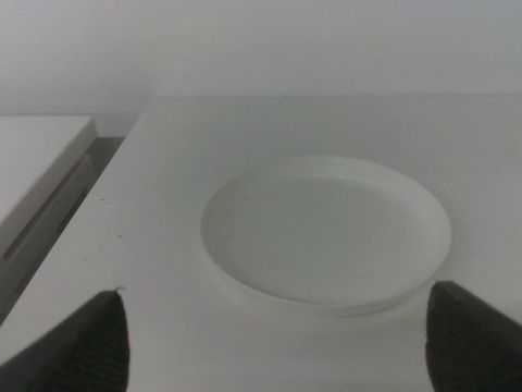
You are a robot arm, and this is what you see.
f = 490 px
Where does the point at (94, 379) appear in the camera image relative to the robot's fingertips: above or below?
Below.
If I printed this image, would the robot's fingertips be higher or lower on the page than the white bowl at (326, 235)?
Lower.
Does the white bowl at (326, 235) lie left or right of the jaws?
Right.
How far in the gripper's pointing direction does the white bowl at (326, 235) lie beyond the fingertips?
Around 0.246 metres.
